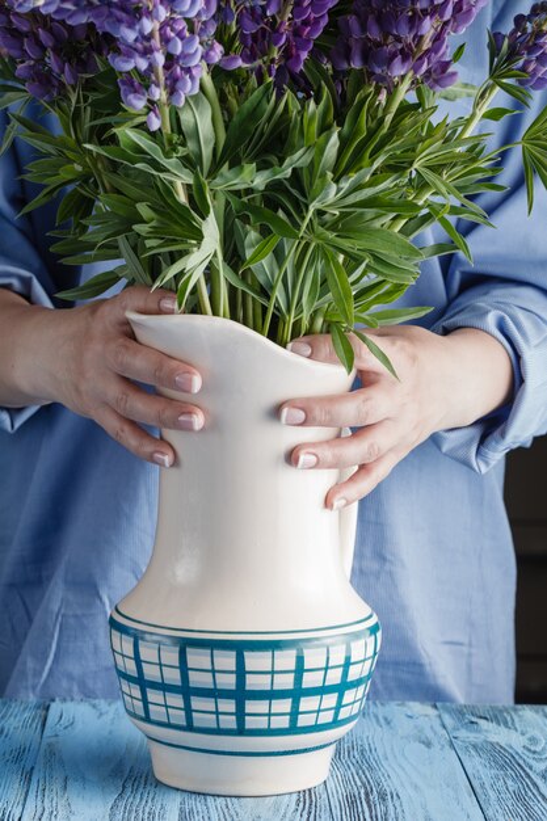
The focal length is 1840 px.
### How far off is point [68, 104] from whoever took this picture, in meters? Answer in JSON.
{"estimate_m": 1.149}

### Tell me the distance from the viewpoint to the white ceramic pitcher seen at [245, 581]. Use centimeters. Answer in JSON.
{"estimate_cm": 113.6}

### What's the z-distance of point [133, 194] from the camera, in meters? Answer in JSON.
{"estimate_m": 1.106}

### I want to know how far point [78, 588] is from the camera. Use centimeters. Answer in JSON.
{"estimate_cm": 151.9}

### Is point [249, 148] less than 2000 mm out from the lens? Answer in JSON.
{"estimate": true}

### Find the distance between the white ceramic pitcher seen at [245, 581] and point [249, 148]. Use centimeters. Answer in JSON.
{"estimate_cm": 26.6}

